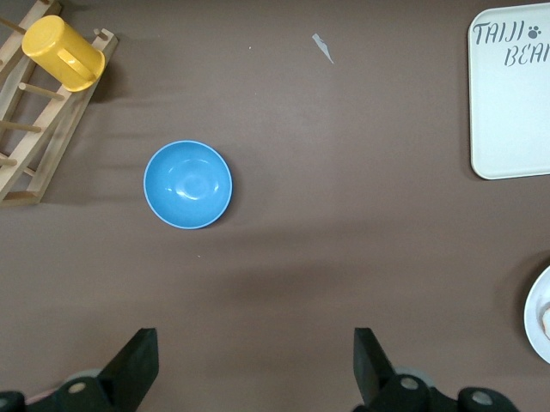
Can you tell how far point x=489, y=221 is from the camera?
It's roughly 0.559 m from the lens.
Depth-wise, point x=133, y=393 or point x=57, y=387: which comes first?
Point x=133, y=393, I think.
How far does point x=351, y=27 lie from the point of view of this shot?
0.522 m from the camera.
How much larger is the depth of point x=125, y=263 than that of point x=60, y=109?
Point x=125, y=263 sits 0.086 m further back.
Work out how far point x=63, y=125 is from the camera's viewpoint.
It's 0.524 m away.
